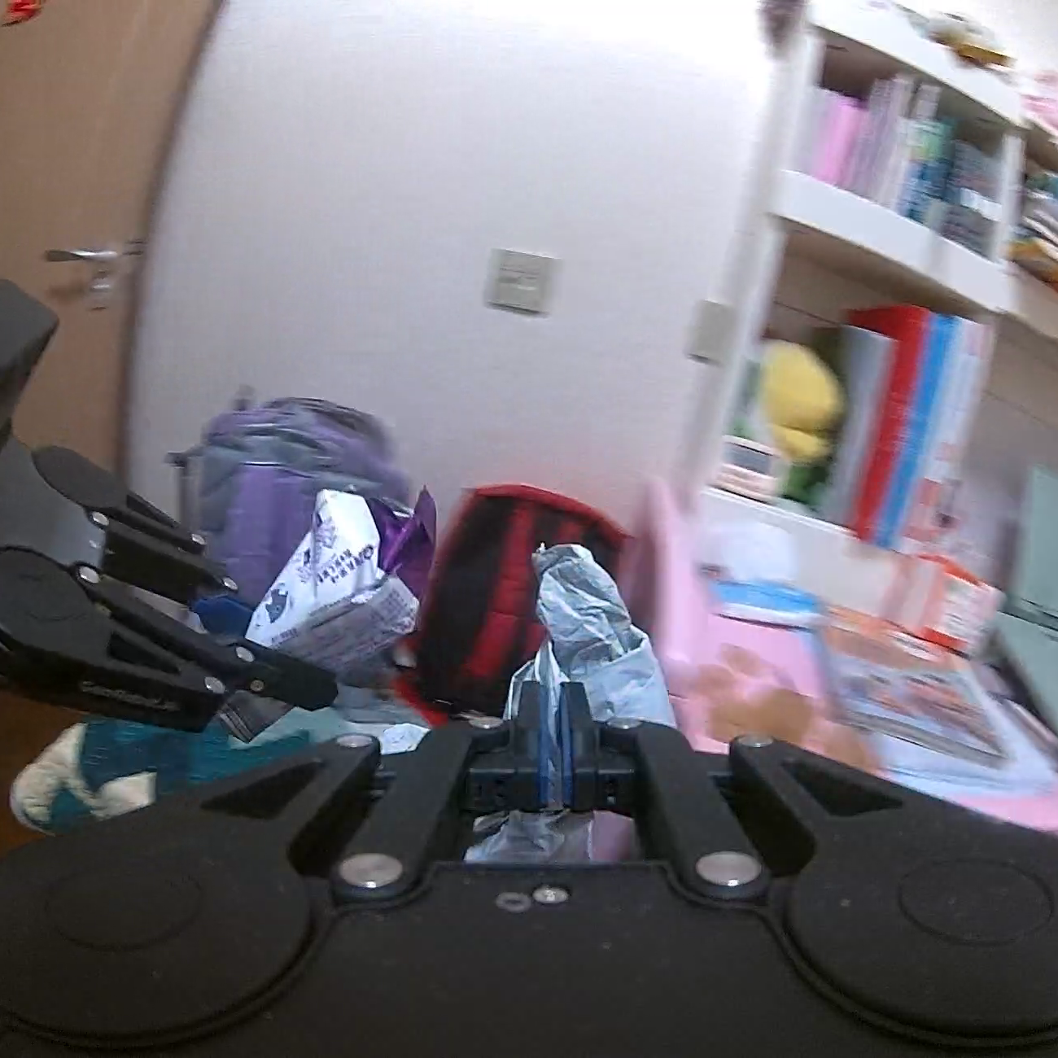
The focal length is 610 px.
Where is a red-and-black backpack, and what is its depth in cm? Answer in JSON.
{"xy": [476, 633], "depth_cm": 86.0}
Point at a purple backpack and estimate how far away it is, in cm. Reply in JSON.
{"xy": [260, 468], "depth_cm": 70.6}
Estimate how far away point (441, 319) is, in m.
0.84
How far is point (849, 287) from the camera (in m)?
0.71
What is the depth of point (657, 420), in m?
0.85
